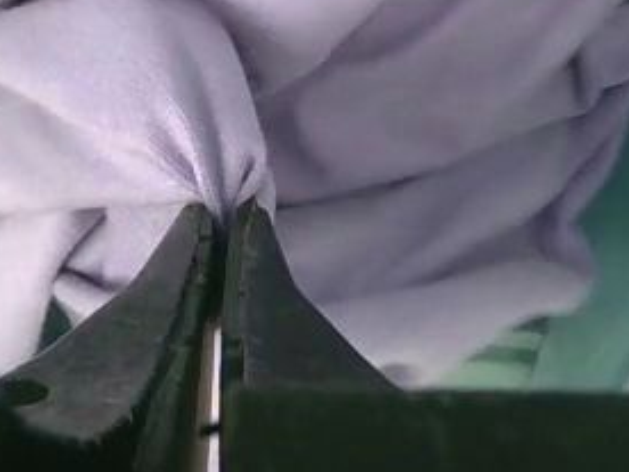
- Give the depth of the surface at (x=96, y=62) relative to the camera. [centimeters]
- 14.6 centimeters
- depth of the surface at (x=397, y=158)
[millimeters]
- 234 millimeters
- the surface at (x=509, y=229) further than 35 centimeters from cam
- no
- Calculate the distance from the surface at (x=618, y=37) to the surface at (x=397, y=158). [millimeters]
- 69 millimeters
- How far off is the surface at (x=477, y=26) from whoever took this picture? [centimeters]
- 22.4 centimeters
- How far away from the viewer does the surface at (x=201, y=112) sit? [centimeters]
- 14.8 centimeters
